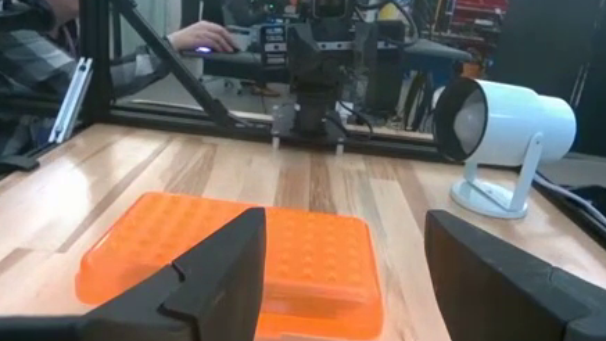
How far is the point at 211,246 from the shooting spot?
0.084 meters

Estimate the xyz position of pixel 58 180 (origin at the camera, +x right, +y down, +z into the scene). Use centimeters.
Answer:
(-29.4, 1.2, 54.2)

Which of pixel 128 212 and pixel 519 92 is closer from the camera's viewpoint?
pixel 128 212

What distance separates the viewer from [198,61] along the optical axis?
1.224 meters

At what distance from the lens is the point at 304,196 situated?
58.4cm

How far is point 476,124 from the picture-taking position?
568 millimetres

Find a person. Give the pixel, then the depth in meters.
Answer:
[27,61], 0.772 meters

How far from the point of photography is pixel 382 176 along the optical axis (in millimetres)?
679

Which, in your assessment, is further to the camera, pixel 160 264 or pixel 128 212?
pixel 128 212

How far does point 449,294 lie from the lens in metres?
0.093

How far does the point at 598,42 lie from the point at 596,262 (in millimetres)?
3825

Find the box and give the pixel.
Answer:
(309, 259)

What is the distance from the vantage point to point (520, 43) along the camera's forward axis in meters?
4.273

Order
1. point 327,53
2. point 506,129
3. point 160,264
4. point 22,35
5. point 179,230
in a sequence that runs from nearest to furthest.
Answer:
point 160,264 → point 179,230 → point 506,129 → point 327,53 → point 22,35

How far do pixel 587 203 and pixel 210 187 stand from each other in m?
0.509

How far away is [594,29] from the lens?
11.537ft

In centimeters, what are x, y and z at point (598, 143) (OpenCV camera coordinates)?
(252.8, -23.3, 381.7)

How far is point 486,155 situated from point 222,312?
528 millimetres

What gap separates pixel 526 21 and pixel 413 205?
4.371m
